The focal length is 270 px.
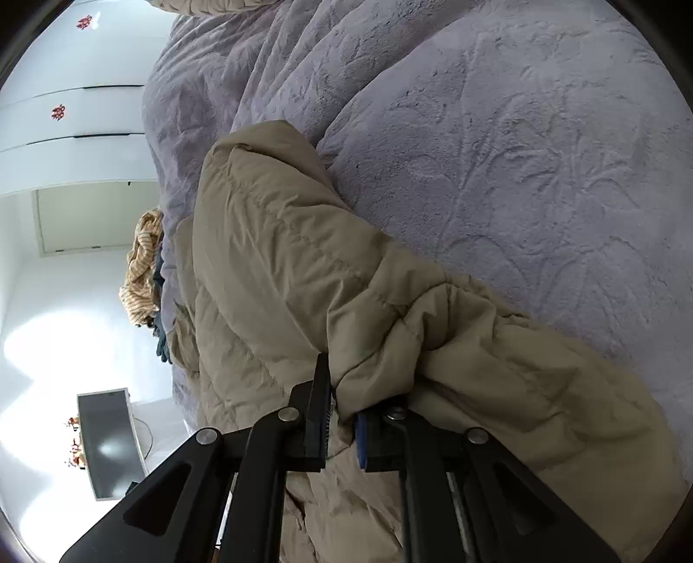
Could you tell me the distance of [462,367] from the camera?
0.09m

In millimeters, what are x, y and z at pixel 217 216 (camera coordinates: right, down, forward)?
(-73, -48, 144)

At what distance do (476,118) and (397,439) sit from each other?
0.427 ft

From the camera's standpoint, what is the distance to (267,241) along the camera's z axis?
4.83 inches

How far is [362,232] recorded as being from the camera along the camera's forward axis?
4.29 inches

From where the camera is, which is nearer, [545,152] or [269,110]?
[545,152]

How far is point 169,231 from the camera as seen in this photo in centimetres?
52.5

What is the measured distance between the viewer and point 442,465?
5.5cm

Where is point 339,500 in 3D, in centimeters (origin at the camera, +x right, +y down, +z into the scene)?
(0.0, 13.4, 13.8)

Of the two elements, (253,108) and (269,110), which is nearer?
(269,110)

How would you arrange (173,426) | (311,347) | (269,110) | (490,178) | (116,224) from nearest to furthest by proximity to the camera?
1. (490,178)
2. (311,347)
3. (269,110)
4. (173,426)
5. (116,224)

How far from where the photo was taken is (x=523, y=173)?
3.11 inches

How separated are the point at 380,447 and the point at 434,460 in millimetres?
18

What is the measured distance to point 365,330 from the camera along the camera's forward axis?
0.09 metres

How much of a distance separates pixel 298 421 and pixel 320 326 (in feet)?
0.15

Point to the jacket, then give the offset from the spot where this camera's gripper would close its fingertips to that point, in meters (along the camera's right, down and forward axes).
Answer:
[377, 341], offset (0.012, -0.020, -0.035)

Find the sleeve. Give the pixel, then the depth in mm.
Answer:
(269,225), 122 mm

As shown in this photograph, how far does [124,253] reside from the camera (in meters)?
2.32

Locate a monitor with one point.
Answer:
(110,441)
